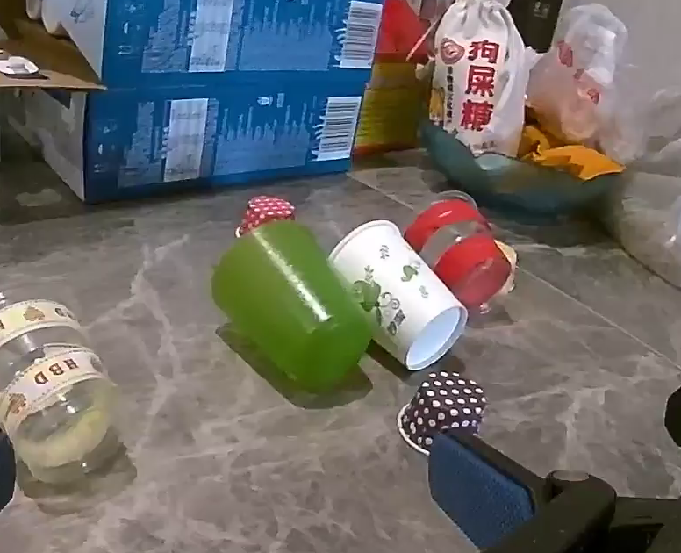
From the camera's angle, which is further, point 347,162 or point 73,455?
point 347,162

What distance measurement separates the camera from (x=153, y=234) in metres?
0.50

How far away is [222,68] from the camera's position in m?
0.55

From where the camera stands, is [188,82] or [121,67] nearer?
[121,67]

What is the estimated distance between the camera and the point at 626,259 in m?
0.67

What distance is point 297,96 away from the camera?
62.4 centimetres

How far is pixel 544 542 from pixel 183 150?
1.764ft

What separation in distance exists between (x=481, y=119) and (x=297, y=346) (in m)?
0.39

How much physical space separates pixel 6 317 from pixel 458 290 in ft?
1.03

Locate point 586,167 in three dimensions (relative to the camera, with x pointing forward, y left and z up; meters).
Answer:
(0.642, -0.259, 0.111)

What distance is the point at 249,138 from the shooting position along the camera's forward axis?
60.8cm

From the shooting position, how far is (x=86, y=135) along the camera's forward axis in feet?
1.62

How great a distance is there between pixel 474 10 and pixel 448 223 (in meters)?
0.30

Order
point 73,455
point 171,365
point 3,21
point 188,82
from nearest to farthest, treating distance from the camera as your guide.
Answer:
point 73,455 < point 171,365 < point 188,82 < point 3,21

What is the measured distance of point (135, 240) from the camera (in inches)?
19.42

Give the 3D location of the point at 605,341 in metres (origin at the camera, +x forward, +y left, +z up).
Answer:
(0.502, -0.218, -0.051)

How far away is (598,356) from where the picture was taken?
1.577 ft

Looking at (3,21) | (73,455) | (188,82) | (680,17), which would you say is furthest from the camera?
(680,17)

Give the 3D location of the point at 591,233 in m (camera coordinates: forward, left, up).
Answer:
(0.712, -0.291, 0.049)

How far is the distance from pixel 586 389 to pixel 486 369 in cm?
7.9

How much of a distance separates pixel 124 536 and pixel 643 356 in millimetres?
421

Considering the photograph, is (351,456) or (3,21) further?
(3,21)

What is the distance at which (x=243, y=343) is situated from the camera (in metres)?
0.40
